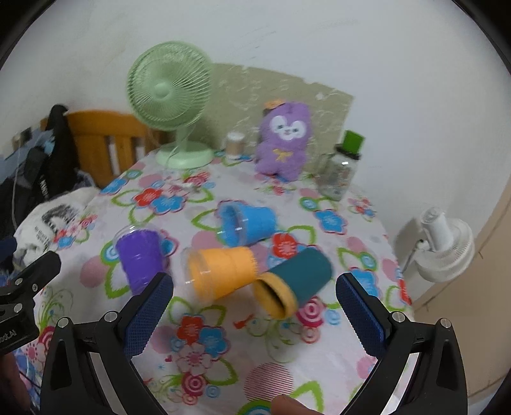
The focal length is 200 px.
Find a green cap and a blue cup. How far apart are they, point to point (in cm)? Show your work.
Green cap: at (352, 143), depth ≈ 40.4 cm
Blue cup: at (243, 223), depth ≈ 27.3 cm
Gap across the image ≈ 31.1 cm
Depth gap = 40.4 - 27.3 = 13.1 cm
Distance = √(gap across the image² + depth gap²) = √(31.1² + 13.1²) = 33.7 cm
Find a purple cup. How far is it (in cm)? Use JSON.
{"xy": [137, 245], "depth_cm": 20.7}
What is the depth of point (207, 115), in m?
0.54
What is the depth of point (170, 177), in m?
0.44
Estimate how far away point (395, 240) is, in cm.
71.9
